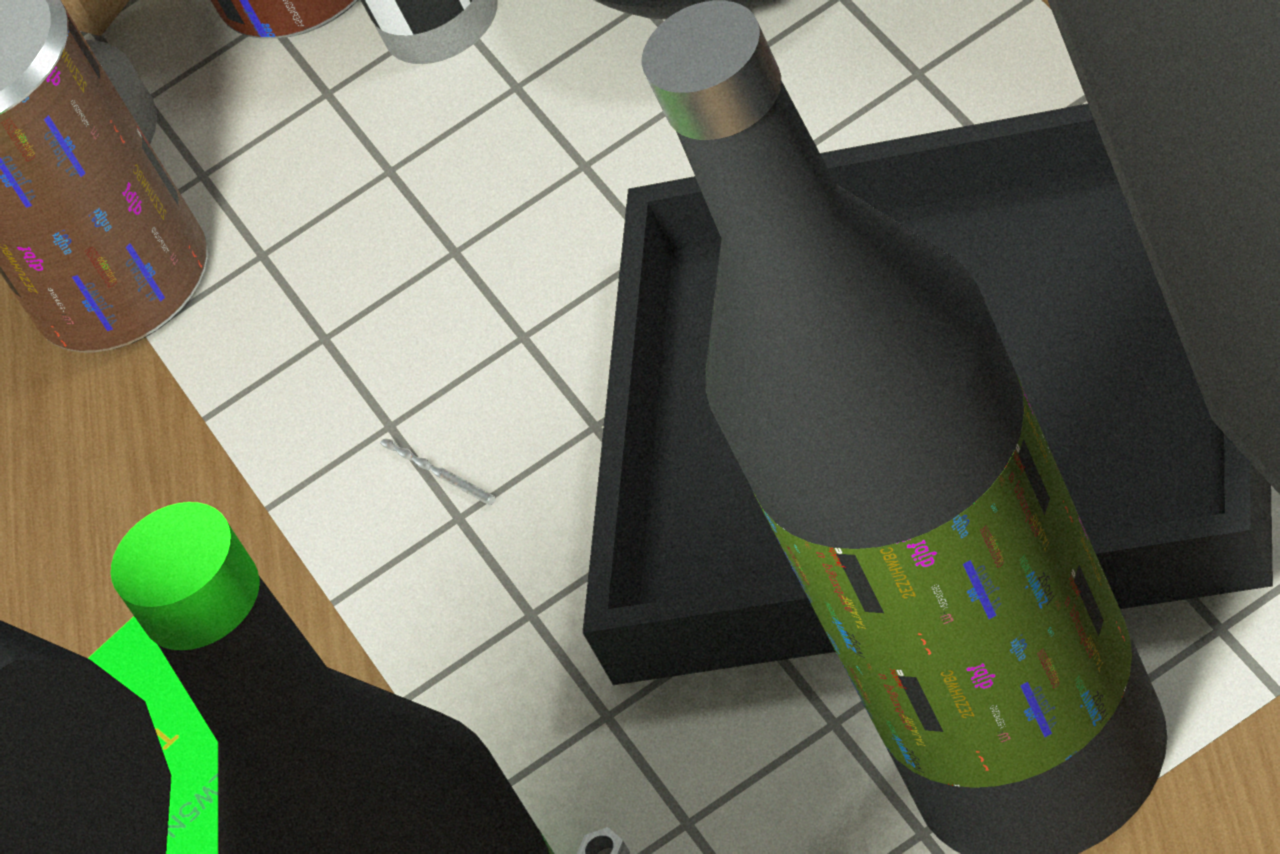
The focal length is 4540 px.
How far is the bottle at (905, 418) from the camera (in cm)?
118.2
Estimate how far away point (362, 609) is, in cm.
143.2
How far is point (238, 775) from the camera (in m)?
1.086
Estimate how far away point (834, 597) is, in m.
1.202
